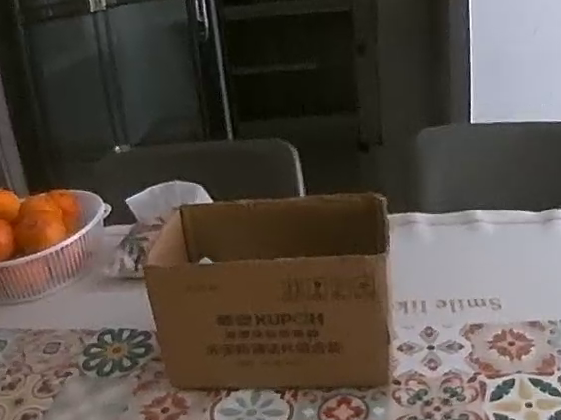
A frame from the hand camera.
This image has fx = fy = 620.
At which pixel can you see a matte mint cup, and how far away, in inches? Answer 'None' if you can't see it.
None
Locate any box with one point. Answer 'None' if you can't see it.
(272, 293)
